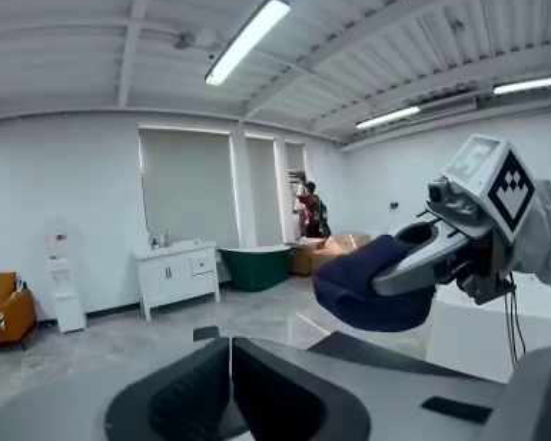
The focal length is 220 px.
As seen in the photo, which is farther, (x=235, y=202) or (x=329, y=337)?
(x=235, y=202)

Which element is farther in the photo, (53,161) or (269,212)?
(269,212)

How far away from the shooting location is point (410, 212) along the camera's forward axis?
4.475 m

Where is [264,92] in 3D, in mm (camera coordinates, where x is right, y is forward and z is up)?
(-101, 2878, 1834)

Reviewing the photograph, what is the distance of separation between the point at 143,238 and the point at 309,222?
112.65 inches

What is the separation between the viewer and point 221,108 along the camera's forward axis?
9.960 ft

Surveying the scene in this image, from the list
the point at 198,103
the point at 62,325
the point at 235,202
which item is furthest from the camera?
the point at 235,202

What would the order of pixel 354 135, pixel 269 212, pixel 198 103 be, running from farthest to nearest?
pixel 354 135 > pixel 269 212 > pixel 198 103

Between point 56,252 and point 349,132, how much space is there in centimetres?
587.2

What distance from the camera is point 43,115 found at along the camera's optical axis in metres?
1.564

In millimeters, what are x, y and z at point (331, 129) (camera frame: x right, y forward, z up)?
(1286, 4726, 2013)

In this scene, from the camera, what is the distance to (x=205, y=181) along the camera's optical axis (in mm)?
3178

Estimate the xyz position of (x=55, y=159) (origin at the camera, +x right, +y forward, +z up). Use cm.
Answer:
(-256.9, 170.4, 80.3)

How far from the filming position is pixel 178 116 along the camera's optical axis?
2.843 m

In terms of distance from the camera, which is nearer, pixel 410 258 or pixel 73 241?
pixel 410 258

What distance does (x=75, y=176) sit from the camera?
1879 millimetres

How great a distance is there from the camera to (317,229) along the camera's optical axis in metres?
4.068

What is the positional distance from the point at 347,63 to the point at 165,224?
321.6 cm

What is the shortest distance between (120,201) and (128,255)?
0.719 meters

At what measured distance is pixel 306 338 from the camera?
1.744 meters

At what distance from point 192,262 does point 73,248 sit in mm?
1499

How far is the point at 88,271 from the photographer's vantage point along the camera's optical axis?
192.7cm

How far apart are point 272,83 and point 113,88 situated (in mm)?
2065
